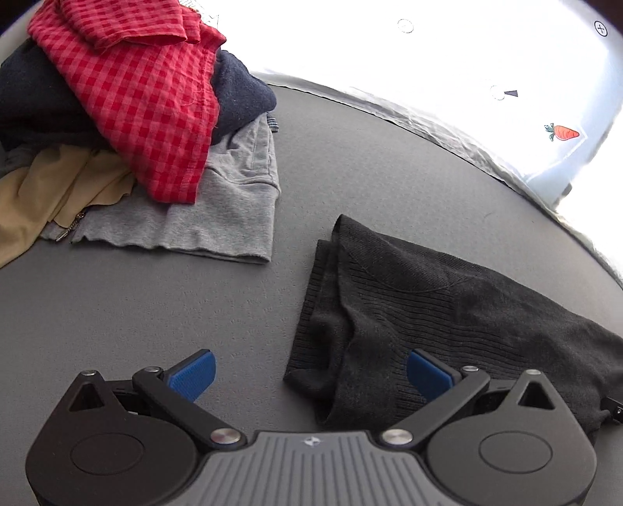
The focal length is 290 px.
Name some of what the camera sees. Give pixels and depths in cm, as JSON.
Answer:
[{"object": "grey garment", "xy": [218, 210], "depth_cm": 22.3}, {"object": "red checked shirt", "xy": [144, 97], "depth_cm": 16.6}]

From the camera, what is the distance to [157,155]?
18.8 cm

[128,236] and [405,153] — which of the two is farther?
[405,153]

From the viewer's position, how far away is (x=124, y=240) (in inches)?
7.57

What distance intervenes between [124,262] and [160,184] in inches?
2.70

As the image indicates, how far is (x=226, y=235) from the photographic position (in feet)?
0.71

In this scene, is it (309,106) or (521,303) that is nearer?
(521,303)

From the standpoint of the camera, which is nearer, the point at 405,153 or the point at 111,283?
the point at 111,283

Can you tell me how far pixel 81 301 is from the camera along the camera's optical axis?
16.3 cm

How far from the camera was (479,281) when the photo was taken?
0.22m

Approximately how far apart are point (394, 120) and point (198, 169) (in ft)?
1.28

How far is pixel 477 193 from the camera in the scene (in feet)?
1.20

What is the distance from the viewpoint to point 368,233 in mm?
223

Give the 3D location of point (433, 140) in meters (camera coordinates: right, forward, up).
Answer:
(0.216, 0.436, 0.253)

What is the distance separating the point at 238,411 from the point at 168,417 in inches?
3.67

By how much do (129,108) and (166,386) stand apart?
208 millimetres

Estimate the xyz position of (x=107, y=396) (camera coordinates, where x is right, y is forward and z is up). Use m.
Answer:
(-0.060, 0.066, -0.034)

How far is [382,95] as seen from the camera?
44.1cm
